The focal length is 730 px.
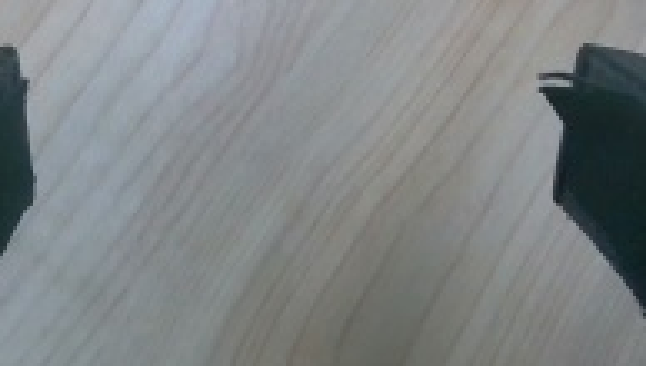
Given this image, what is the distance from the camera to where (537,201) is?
0.480 ft

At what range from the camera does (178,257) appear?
14.7cm

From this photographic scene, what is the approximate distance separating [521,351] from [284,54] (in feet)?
0.24

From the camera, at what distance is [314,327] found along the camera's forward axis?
0.14 m

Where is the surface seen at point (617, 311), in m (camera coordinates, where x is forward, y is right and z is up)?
(0.141, 0.053, -0.023)

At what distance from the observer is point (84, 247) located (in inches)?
5.81

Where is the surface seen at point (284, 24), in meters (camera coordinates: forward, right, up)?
(0.157, -0.009, 0.035)

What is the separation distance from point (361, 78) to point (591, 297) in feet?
0.20

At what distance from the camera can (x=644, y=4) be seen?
0.15 meters

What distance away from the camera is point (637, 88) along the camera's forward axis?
3.60 inches

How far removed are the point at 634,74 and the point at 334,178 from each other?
0.07 m

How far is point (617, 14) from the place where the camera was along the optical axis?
0.505ft

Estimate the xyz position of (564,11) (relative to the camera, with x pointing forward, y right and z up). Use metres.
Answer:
(0.155, 0.050, 0.036)

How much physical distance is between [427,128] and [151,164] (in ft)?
0.19

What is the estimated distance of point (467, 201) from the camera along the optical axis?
14.7cm

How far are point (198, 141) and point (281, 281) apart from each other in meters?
0.03

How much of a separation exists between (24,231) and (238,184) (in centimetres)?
4.6

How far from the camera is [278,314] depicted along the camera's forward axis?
0.470 feet
